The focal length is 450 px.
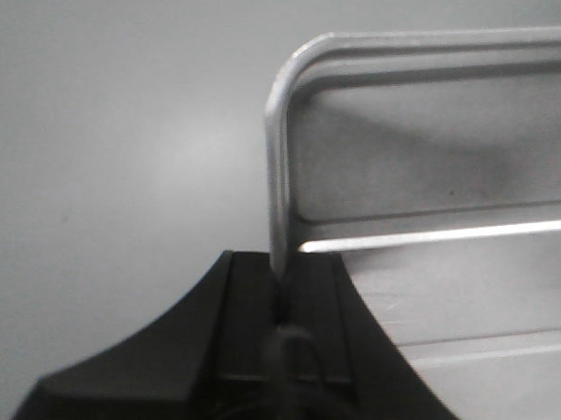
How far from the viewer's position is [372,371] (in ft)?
0.245

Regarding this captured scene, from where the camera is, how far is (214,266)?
11.0cm

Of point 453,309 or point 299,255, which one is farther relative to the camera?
point 453,309

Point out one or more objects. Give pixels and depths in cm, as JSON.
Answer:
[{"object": "silver tray", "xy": [429, 171], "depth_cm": 16.9}]

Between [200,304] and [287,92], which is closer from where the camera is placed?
[200,304]

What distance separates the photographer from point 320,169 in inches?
6.48

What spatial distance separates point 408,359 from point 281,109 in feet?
0.424

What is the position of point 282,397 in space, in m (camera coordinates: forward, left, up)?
(0.076, 0.000, -0.031)

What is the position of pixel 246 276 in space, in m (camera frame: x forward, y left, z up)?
(0.107, 0.008, -0.016)

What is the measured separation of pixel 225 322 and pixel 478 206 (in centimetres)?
12.2

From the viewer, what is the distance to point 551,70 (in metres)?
0.161

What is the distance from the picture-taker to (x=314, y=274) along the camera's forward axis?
0.106 meters

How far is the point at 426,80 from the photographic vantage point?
0.159m

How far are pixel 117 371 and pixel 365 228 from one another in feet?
0.393

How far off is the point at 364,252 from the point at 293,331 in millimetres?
91

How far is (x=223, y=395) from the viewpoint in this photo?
7.8 cm

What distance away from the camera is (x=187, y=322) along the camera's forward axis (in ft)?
0.274

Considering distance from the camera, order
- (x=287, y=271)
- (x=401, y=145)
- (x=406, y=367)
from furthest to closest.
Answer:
(x=401, y=145), (x=287, y=271), (x=406, y=367)
